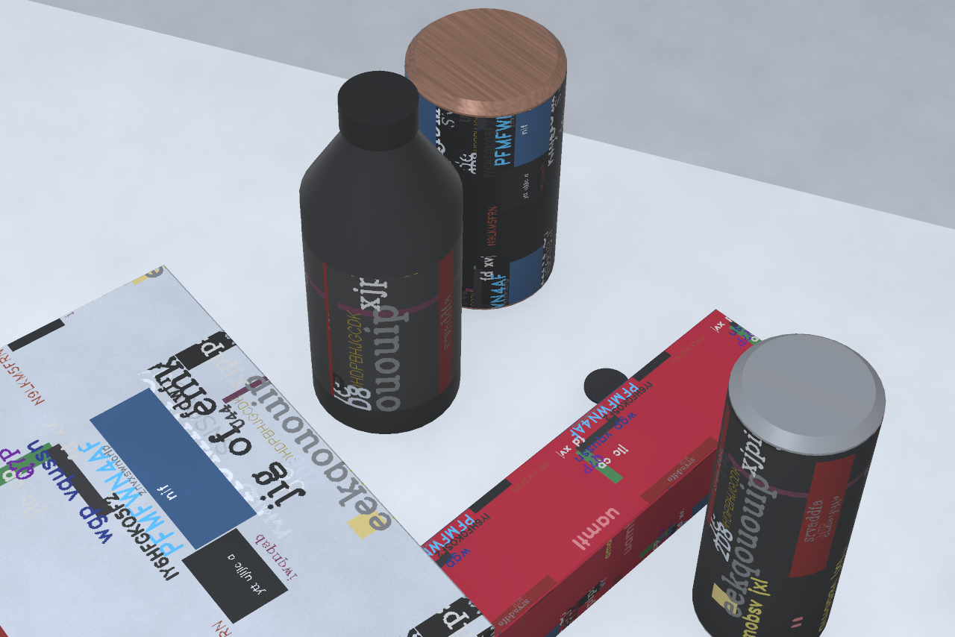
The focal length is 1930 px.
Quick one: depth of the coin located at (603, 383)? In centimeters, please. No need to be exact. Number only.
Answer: 82
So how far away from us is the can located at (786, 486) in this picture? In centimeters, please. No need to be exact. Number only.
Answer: 65
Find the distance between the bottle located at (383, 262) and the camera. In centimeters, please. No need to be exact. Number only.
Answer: 73
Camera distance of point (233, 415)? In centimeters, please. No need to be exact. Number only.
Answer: 73
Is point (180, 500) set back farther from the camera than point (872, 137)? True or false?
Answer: False
